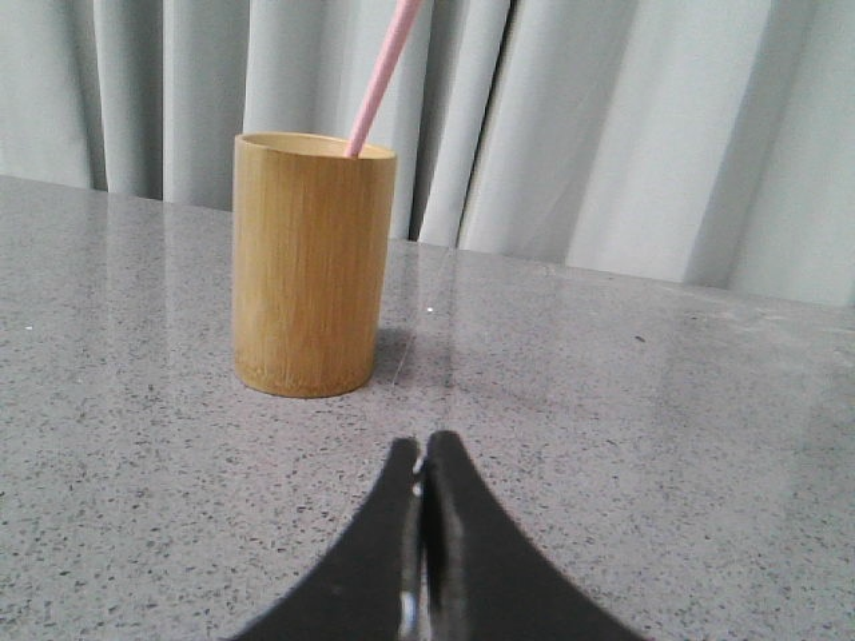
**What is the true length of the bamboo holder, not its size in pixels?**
Approximately 5.8 inches.

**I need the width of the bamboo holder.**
Around 3.1 inches, I'd say.

